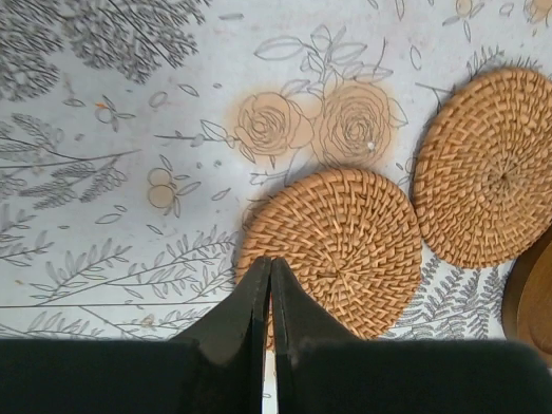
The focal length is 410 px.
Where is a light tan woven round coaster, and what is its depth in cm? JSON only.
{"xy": [495, 161], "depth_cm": 21.0}
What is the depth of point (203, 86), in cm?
15.8
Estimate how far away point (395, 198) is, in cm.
19.6
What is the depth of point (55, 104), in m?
0.143
